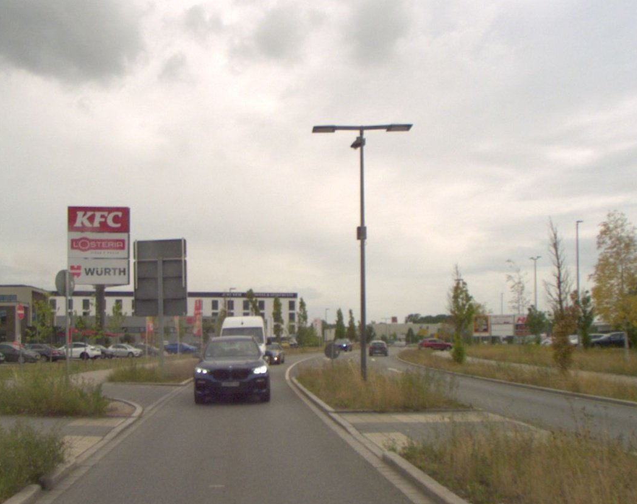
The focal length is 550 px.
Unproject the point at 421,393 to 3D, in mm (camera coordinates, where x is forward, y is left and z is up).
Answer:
(11251, -1959, -2836)

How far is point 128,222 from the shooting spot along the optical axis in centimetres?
7300

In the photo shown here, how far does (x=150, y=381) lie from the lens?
62.0ft

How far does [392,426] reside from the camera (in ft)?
32.1

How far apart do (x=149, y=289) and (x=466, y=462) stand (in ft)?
69.2

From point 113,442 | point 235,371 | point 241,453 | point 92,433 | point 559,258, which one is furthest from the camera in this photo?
point 559,258

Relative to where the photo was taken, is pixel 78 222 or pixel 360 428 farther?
pixel 78 222

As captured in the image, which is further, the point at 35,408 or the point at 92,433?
the point at 35,408

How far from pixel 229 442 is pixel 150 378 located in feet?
38.5

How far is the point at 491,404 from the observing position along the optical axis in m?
14.2

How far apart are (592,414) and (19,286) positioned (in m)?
78.1

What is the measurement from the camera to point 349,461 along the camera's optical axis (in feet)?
23.7

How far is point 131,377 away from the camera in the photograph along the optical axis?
62.7 feet

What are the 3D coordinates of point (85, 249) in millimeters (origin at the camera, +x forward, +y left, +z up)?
(71014, 31499, 618)

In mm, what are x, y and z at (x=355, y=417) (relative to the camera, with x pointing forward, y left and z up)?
(10556, -634, -3169)

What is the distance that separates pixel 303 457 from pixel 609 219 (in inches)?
1025

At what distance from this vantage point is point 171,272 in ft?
81.7

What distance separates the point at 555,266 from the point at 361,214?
8.24 metres

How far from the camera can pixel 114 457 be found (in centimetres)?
732

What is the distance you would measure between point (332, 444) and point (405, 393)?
3654 millimetres

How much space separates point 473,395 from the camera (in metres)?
16.5

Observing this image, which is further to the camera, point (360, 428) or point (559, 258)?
point (559, 258)

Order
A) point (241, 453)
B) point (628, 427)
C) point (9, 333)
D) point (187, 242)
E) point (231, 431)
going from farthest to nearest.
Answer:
point (9, 333) → point (187, 242) → point (628, 427) → point (231, 431) → point (241, 453)
